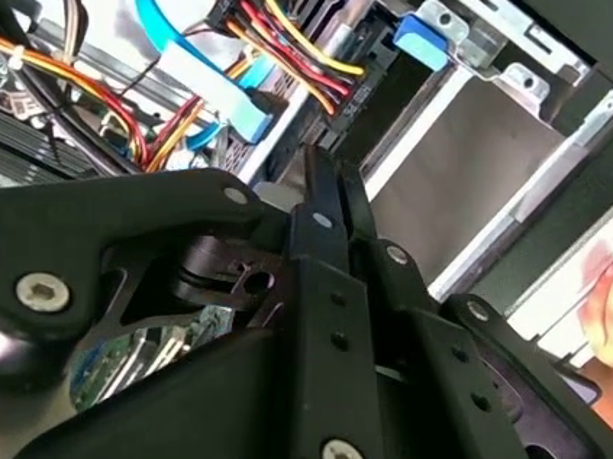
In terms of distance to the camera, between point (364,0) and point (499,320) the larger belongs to point (364,0).
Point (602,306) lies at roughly 43.2 centimetres from the camera.
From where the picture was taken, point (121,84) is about 32.6 centimetres away.
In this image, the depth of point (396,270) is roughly 12.2 centimetres.
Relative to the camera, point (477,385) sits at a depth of 8.9 centimetres.
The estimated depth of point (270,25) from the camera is 17.1 centimetres.
